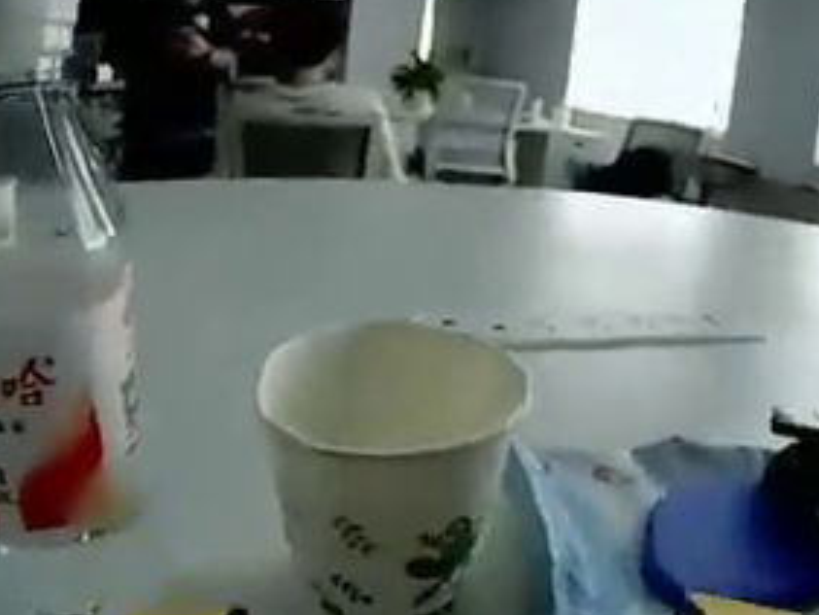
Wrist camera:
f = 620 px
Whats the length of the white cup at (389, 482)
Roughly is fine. 87 millimetres.
